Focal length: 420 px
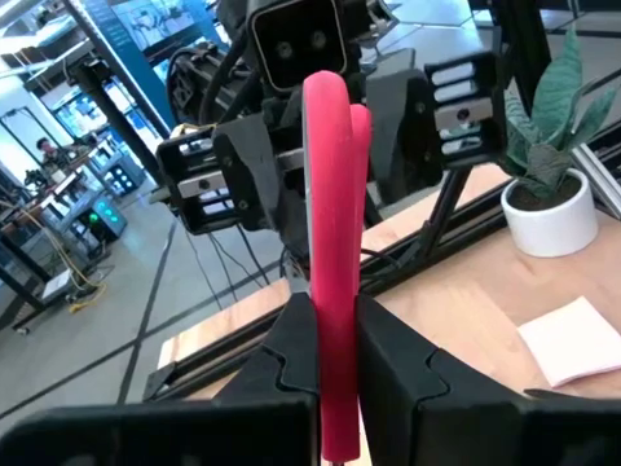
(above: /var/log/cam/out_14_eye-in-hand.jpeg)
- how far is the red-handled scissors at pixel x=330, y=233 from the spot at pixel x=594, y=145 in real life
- 0.696 m
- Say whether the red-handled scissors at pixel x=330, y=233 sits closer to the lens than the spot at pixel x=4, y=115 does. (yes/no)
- yes
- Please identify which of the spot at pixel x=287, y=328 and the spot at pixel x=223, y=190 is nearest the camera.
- the spot at pixel x=287, y=328
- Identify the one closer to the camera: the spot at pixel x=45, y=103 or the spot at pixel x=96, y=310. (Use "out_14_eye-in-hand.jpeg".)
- the spot at pixel x=96, y=310
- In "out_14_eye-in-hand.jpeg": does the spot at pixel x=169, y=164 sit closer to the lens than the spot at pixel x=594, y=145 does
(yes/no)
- yes
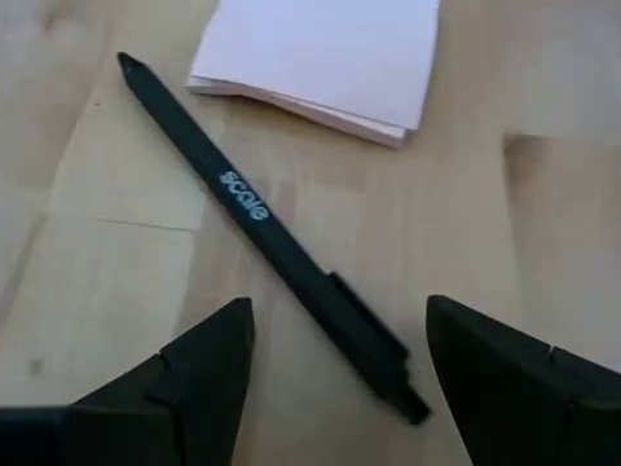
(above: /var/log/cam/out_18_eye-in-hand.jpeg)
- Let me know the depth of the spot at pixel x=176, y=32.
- 0.142 m
